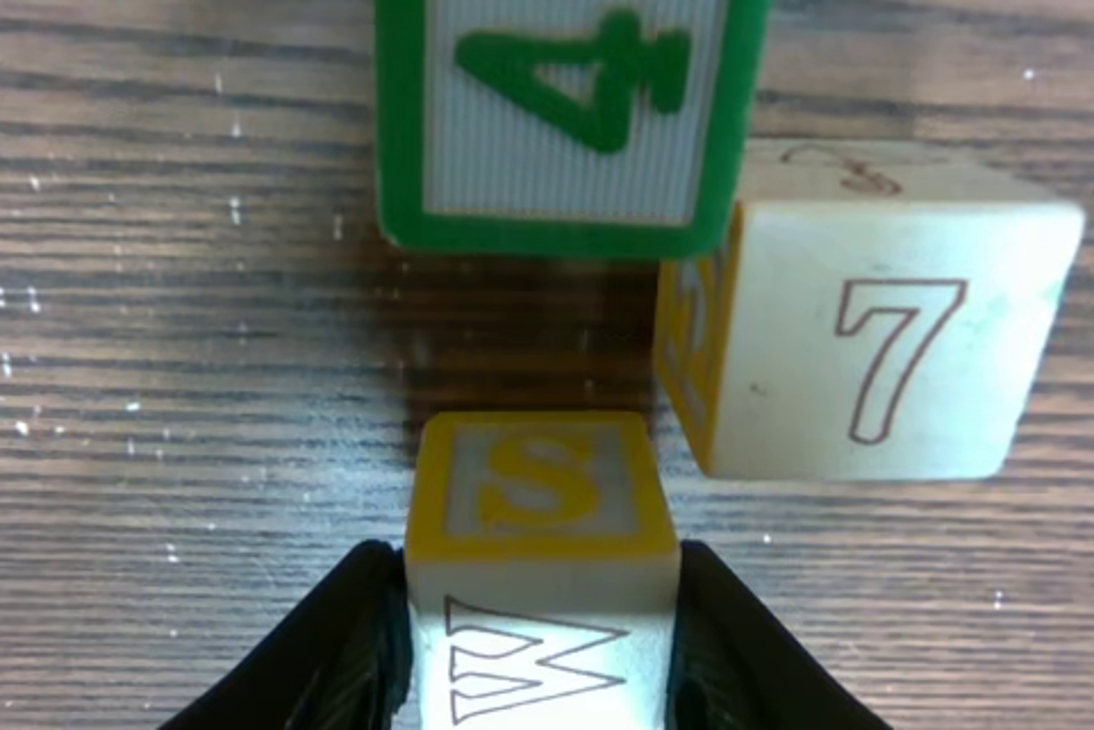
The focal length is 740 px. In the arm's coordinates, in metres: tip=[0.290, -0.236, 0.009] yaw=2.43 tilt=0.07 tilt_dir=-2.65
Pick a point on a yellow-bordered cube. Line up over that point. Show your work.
Yellow-bordered cube: pixel (540, 508)
Where the gripper would land: (508, 583)
Offset right in the image ≈ 0.004 m
Offset up in the image ≈ 0.014 m
Image right, in the arm's axes = (cos(yaw), sin(yaw)) = (cos(2.43), sin(2.43)) = (-0.757, 0.653)
Image up, in the arm's axes = (-sin(yaw), cos(yaw)) = (-0.653, -0.757)
Move = offset right × image right + offset up × image up = 0.004 × (-0.757, 0.653) + 0.014 × (-0.653, -0.757) = (-0.012, -0.008) m
Goal = tip + move = (0.290, -0.236) + (-0.012, -0.008) = (0.278, -0.244) m
Distance to move = √((-0.012)² + (-0.008)²) = 0.014 m
Lined up before the move (within 0.02 m)? 0.014 < 0.02, so yes
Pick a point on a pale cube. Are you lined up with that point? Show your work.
Pale cube: pixel (888, 344)
Where the gripper would land: (508, 583)
Offset right in the image ≈ 0.035 m
Offset up in the image ≈ 0.039 m
Image right, in the arm's axes = (cos(yaw), sin(yaw)) = (cos(2.43), sin(2.43)) = (-0.757, 0.653)
Image up, in the arm's axes = (-sin(yaw), cos(yaw)) = (-0.653, -0.757)
Move = offset right × image right + offset up × image up = 0.035 × (-0.757, 0.653) + 0.039 × (-0.653, -0.757) = (-0.052, -0.007) m
Goal = tip + move = (0.290, -0.236) + (-0.052, -0.007) = (0.238, -0.243) m
Distance to move = √((-0.052)² + (-0.007)²) = 0.052 m
Lined up (within 0.02 m)? 0.052 ≥ 0.02, so no
